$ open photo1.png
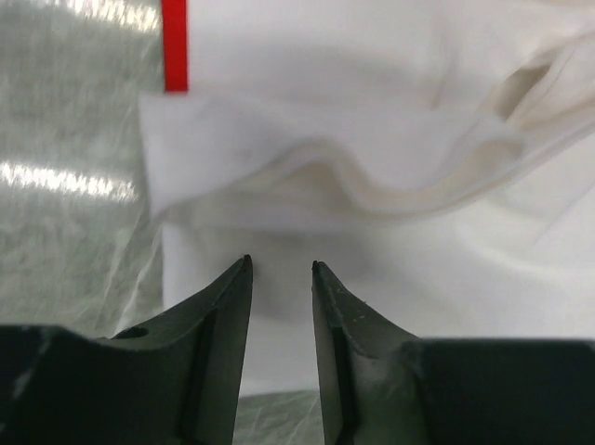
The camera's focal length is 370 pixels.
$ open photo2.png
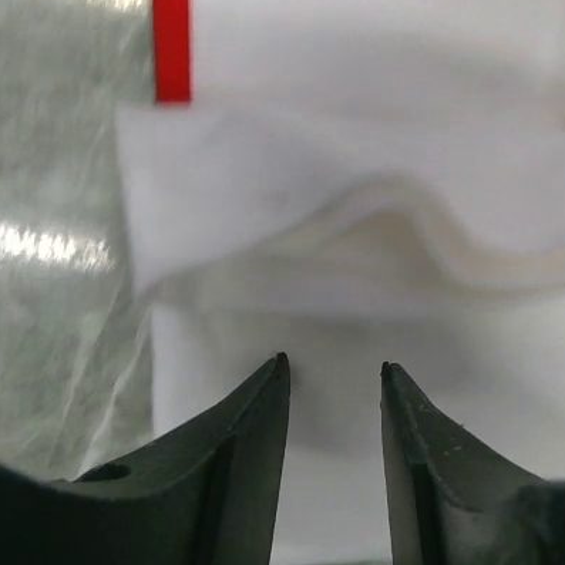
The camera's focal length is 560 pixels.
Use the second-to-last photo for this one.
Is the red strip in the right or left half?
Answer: left
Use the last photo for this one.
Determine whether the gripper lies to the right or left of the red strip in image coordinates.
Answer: right
